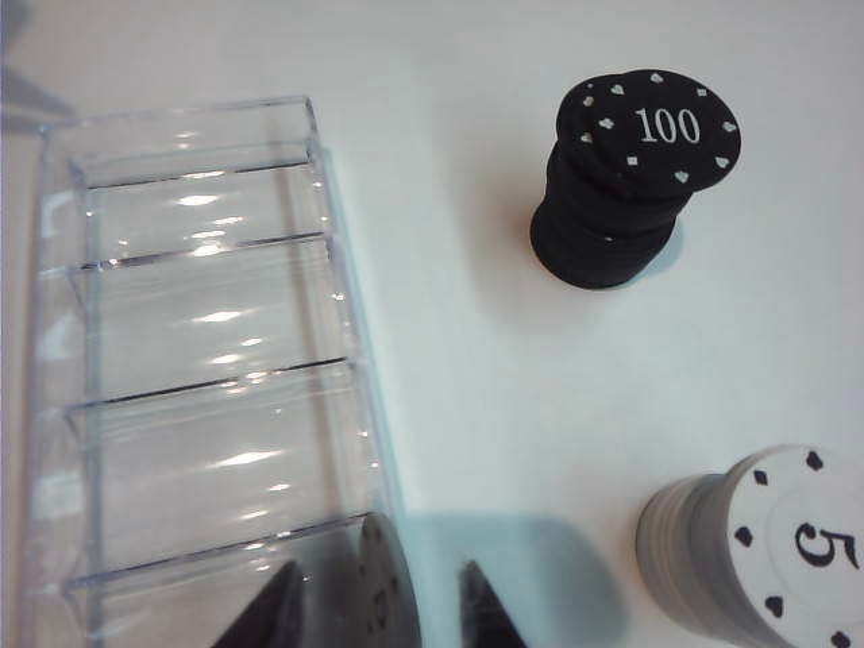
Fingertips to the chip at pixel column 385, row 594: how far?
33 mm

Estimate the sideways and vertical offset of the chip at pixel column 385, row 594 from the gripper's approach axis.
left 2 mm, down 30 mm

